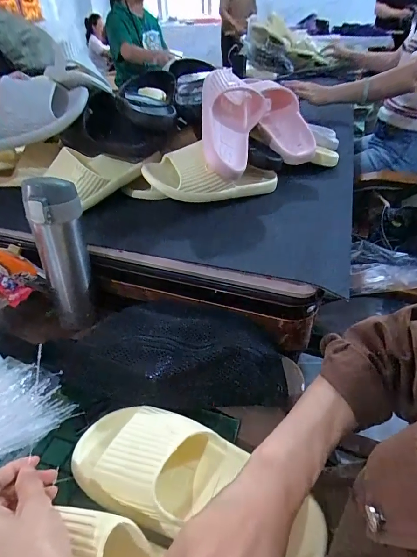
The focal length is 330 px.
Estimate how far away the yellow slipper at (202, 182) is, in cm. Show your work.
Edge pixels: (153, 188), (273, 171)
Physical size across the line of sight ≈ 20.4 cm
Apparent size = sqrt((273 - 153)^2 + (188 - 171)^2) = 121 px
Distance from the camera = focal length * physical size / apparent size = 330 * 20.4 / 121 = 55.6 cm
